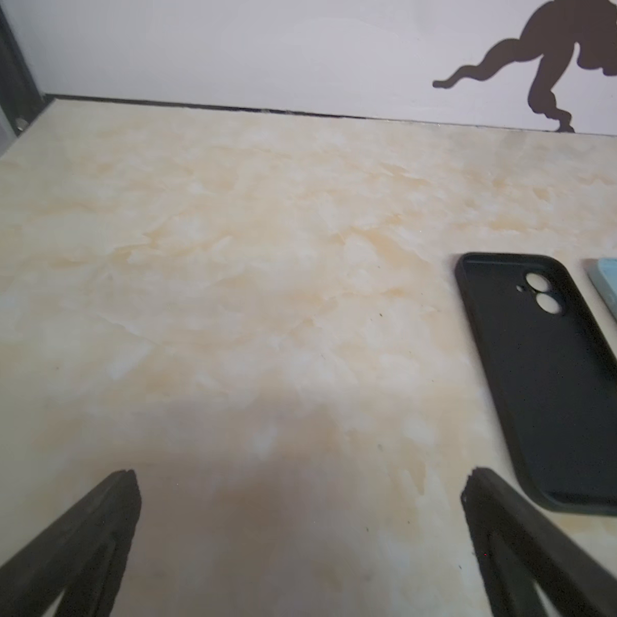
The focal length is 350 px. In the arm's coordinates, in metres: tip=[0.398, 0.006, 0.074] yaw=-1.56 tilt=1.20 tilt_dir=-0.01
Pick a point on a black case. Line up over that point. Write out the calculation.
Black case: pixel (564, 384)
Where the gripper would land: (287, 540)
Error right in the picture ≈ 0.155 m
Error up in the picture ≈ 0.067 m
Picture right, in the arm's axes = (cos(yaw), sin(yaw)) = (cos(-1.56), sin(-1.56)) = (0.011, -1.000)
Picture up, in the arm's axes = (-sin(yaw), cos(yaw)) = (1.000, 0.011)
Move = error right × picture right + error up × picture up = 0.155 × (0.011, -1.000) + 0.067 × (1.000, 0.011) = (0.069, -0.154) m
New position = tip + move = (0.398, 0.006) + (0.069, -0.154) = (0.467, -0.148) m
Length of the move = √(0.069² + (-0.154)²) = 0.169 m
Lined up already (within 0.02 m)? 0.169 ≥ 0.02, so no
